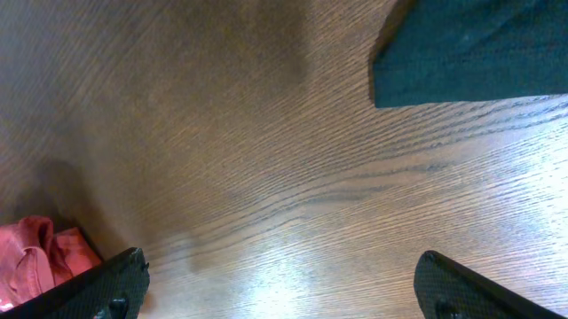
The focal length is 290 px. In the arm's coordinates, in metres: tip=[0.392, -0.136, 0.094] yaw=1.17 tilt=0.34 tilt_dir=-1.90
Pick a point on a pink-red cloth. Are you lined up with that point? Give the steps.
Pink-red cloth: pixel (44, 257)
Going straight down, the gripper lands at: (336, 146)
Error right in the image: about -0.284 m
Error up in the image: about -0.151 m
Image right, in the arm's axes = (cos(yaw), sin(yaw)) = (cos(1.17), sin(1.17)) = (0.390, 0.921)
Image up, in the arm's axes = (-sin(yaw), cos(yaw)) = (-0.921, 0.390)
Move = error right * image right + error up * image up = -0.284 * (0.390, 0.921) + (-0.151) * (-0.921, 0.390) = (0.028, -0.320) m
Target = tip + move = (0.392, -0.136) + (0.028, -0.320) = (0.420, -0.456) m
Length of the move = sqrt(0.028^2 + (-0.320)^2) = 0.321 m
Lined up (within 0.02 m)? 0.321 >= 0.02, so no
